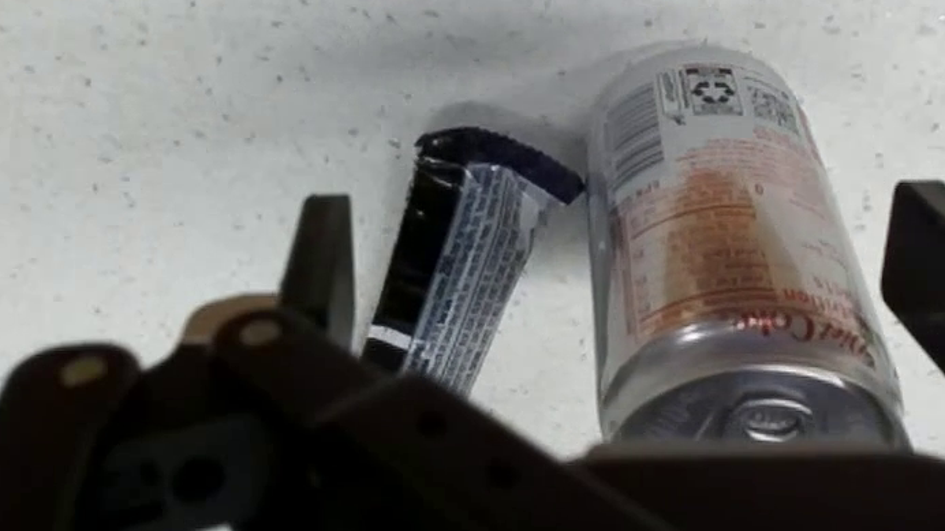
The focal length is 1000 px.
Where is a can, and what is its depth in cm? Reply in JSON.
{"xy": [736, 326], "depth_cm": 17.9}
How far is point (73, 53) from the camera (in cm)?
27.1
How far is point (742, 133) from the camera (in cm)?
22.4
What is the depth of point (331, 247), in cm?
13.8
